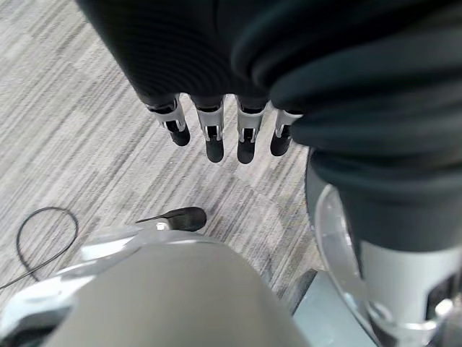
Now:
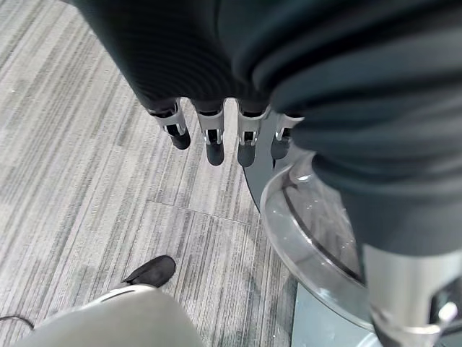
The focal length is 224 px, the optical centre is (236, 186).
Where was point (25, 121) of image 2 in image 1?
hidden
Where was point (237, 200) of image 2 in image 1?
[281, 183]
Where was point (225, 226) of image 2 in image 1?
[261, 203]
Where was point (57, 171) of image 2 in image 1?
[133, 99]
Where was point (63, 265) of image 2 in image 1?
[115, 183]
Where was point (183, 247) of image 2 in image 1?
[218, 207]
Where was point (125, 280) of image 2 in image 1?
[162, 216]
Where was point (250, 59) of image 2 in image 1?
on the gripper
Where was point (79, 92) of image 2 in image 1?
hidden
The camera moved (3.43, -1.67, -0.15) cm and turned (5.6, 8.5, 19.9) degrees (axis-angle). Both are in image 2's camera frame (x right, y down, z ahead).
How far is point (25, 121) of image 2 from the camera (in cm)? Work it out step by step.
Match in image 1: hidden, so can't triangulate
Depth ~ 55.9 cm
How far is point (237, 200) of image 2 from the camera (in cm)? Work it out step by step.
Match in image 1: (281, 183)
Lens distortion: small
Corrected for the turn = (281, 183) rotated by (-5.6, -8.5, -19.9) degrees = (248, 195)
Parallax in x = 248 - 237 = 11 px
Pixels from centre = 248 - 236 = 12 px
Depth = (focal length * move right - pixels from centre * move ahead) / parallax = (224 * 3.43 - 12 * (-0.15)) / 11 = (768.32 - (-1.8)) / 11 = 770.12 / 11 = 70.0 cm
